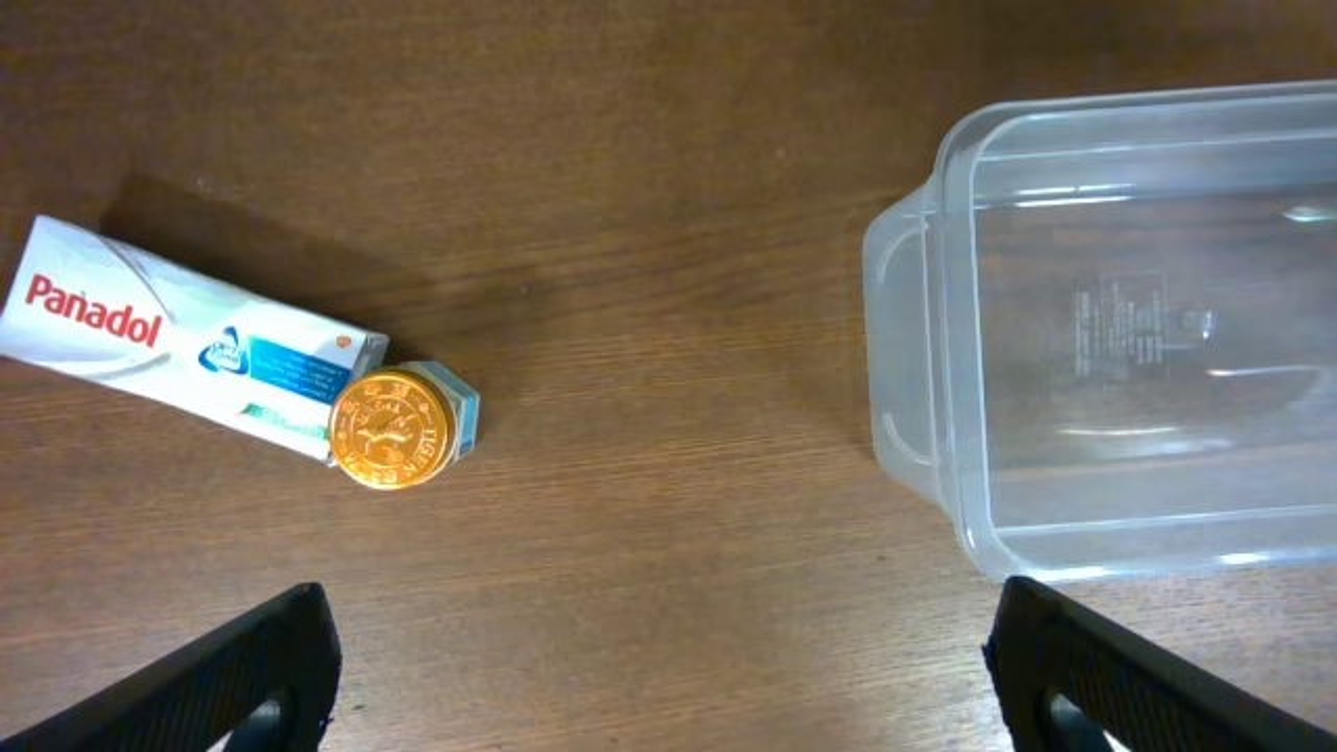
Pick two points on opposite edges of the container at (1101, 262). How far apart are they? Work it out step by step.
Physical size ≈ 13.0 cm
Edges: (1094, 99), (1125, 572)
Size in pixels = √((1125 − 1094)² + (572 − 99)²) = 474 px
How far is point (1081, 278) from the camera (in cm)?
28.6
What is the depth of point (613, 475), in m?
0.276
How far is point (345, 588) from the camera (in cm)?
27.1
